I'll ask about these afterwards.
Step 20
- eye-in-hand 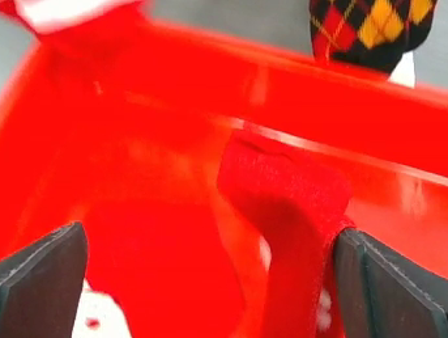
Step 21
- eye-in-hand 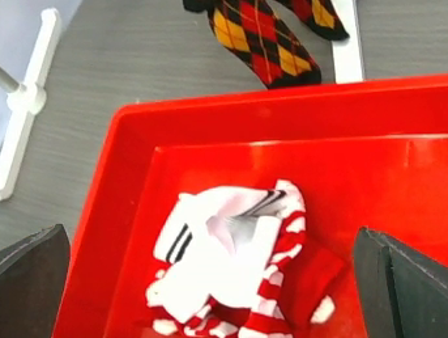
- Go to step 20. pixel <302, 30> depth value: 0.483 meters.
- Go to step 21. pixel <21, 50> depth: 0.904 meters.
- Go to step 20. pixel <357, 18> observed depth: 0.348 meters.
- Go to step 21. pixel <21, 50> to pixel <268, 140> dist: 0.544 meters.
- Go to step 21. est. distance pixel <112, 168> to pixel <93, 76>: 0.259 meters.
